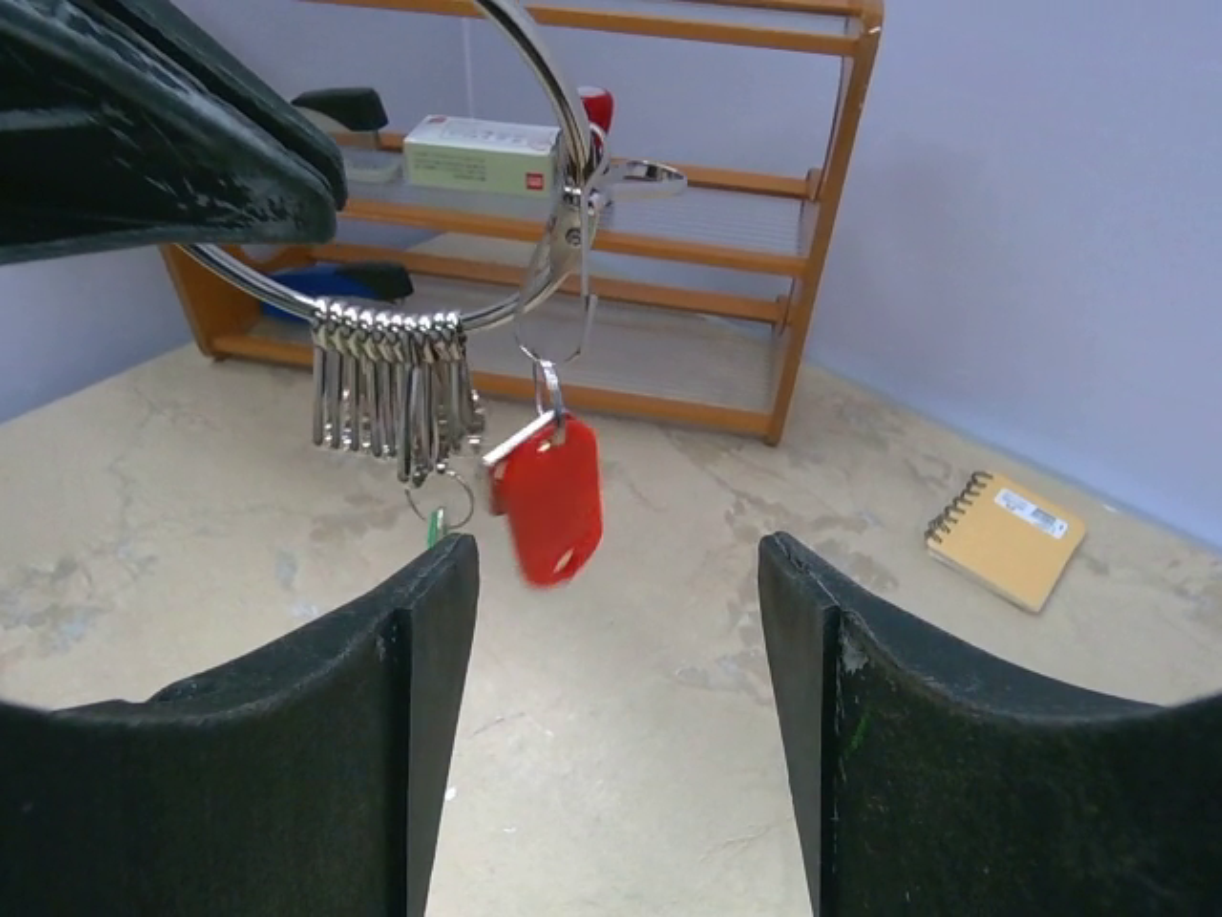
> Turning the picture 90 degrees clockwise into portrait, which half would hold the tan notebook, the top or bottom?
bottom
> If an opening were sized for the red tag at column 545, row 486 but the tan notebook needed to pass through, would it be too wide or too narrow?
too narrow
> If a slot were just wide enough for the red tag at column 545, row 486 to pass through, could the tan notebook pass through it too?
no
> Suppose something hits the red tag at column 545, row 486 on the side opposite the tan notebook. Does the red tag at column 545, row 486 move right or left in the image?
right
